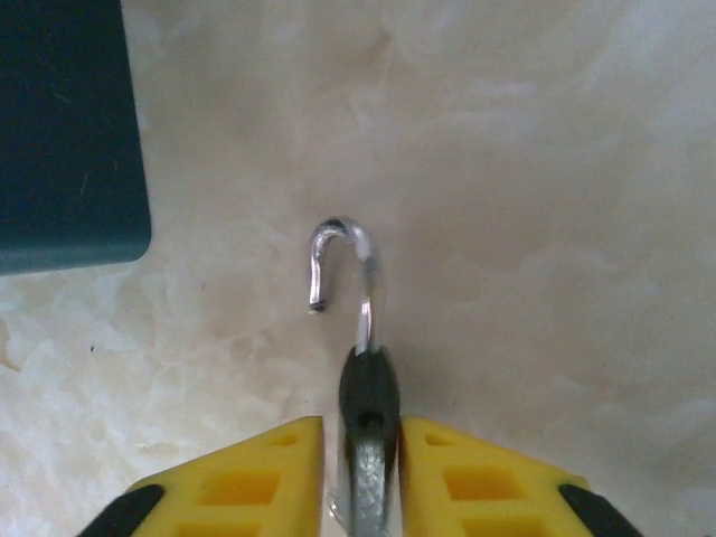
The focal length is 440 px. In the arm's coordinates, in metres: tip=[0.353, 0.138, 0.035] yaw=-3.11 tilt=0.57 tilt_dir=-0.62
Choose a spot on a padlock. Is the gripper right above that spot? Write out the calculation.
Padlock: at (369, 431)
Going straight down, the gripper lands at: (361, 439)
Gap right in the image: about 0.005 m
Gap up in the image: about 0.007 m
Image right, in the arm's axes = (cos(yaw), sin(yaw)) = (cos(-3.11), sin(-3.11)) = (-1.000, -0.032)
Image up, in the arm's axes = (-sin(yaw), cos(yaw)) = (0.032, -1.000)
Move = gap right * image right + gap up * image up = 0.005 * (-1.000, -0.032) + 0.007 * (0.032, -1.000) = (-0.005, -0.007) m
New position = tip + move = (0.353, 0.138) + (-0.005, -0.007) = (0.348, 0.131) m
Distance to move = sqrt((-0.005)^2 + (-0.007)^2) = 0.009 m
Lined up (within 0.02 m)? 0.009 < 0.02, so yes
